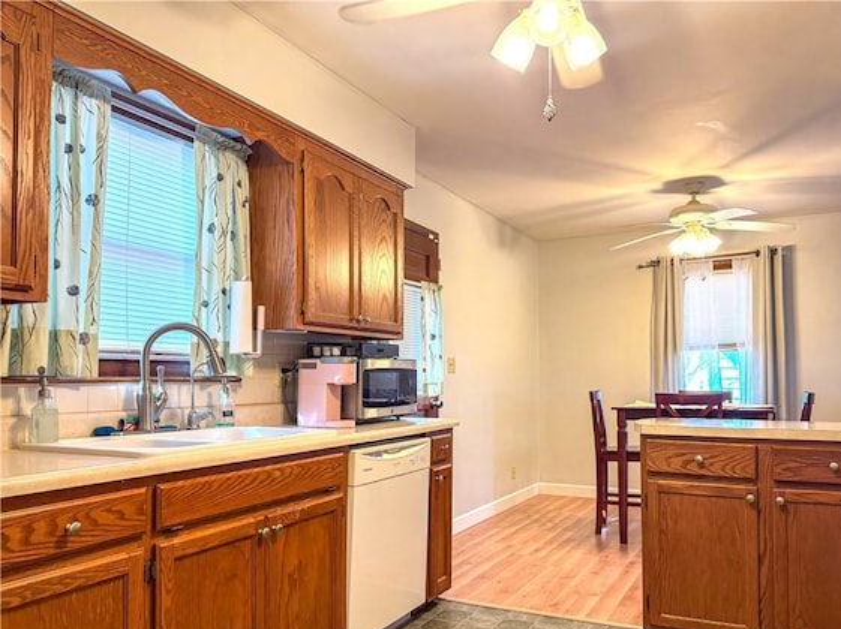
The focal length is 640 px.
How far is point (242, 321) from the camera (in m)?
2.56
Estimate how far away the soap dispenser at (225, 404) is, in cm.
257.4
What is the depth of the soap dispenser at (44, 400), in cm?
188.6
